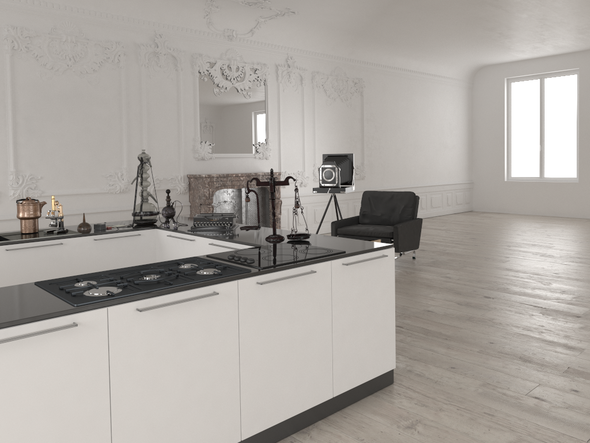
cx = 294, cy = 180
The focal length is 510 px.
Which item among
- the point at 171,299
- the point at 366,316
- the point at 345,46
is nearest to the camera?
the point at 171,299

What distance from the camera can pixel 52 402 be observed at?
6.01ft

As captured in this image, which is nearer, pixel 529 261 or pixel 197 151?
pixel 529 261

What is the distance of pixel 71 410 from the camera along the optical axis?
6.15ft

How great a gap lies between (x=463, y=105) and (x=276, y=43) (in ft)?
21.3

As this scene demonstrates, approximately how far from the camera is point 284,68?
9.07m

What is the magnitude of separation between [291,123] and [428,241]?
319 cm

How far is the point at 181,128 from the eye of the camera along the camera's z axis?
7.72 meters

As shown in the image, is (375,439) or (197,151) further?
(197,151)

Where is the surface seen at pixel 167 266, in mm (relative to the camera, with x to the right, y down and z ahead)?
(-658, 441, 2627)

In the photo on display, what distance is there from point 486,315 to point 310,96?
19.4 ft

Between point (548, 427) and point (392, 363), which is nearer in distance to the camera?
point (548, 427)

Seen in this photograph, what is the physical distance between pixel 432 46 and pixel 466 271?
6054 millimetres

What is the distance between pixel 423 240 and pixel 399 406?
20.2ft

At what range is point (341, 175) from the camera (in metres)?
7.67

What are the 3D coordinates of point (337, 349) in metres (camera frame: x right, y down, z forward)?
(0.24, 0.95, 2.85)

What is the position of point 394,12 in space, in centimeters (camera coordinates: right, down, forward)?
(163, -274, 831)

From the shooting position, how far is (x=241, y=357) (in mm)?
2399

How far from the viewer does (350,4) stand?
25.8ft

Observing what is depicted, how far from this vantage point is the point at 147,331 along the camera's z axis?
6.80 ft

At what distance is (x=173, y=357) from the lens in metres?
2.16

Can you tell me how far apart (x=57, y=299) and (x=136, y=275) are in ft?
1.48

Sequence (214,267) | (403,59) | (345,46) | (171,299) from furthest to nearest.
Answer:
(403,59), (345,46), (214,267), (171,299)
